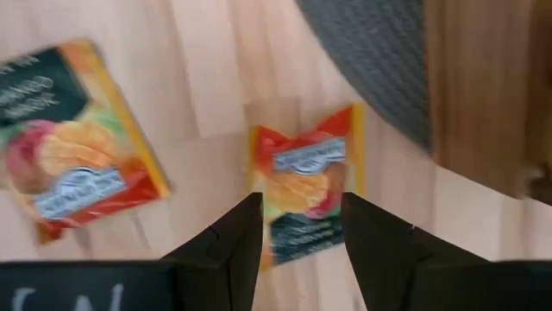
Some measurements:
Quick one: depth of the orange-red tea sachet @ (305,182)?
[A] 190mm [B] 87mm [C] 129mm [D] 59mm
Answer:
C
I'm trying to figure out if the surface at (361,231) or the surface at (413,183) is closer to the camera. Which?
[A] the surface at (413,183) [B] the surface at (361,231)
Answer:
B
Please identify which of the surface at (520,167) and the surface at (191,75) is nearest the camera.
[A] the surface at (191,75) [B] the surface at (520,167)
Answer:
B
How do the surface at (59,190) and the surface at (267,269) compare, which is closer to the camera?
[A] the surface at (267,269) [B] the surface at (59,190)
Answer:
B
is the surface at (31,34) closer than 60mm to the camera
[A] No [B] Yes
Answer:
A
